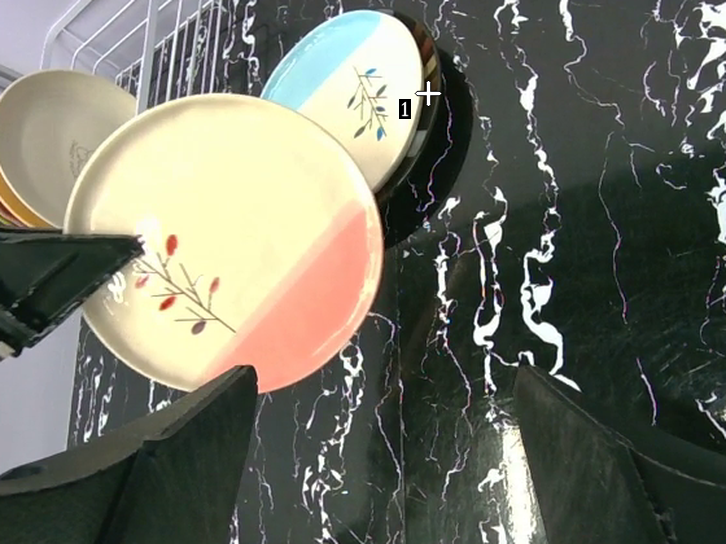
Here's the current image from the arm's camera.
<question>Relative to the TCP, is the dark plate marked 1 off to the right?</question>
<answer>Yes.</answer>
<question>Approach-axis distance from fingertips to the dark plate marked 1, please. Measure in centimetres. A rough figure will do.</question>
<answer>~31 centimetres.</answer>
